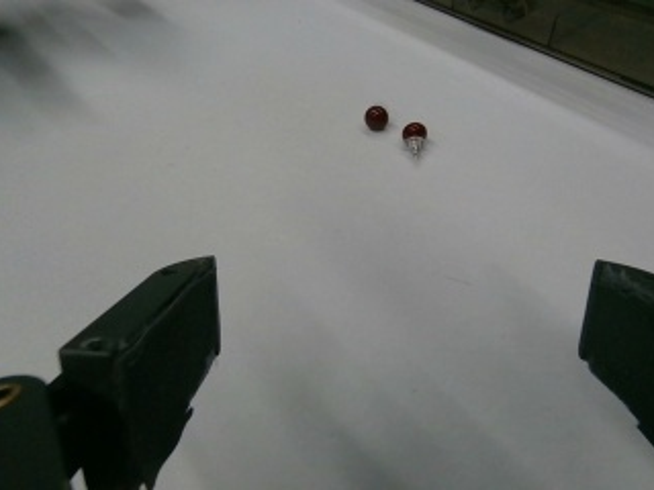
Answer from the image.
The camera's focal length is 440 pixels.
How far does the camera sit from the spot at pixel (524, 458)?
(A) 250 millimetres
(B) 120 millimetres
B
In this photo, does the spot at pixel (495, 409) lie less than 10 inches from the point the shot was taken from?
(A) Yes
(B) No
A
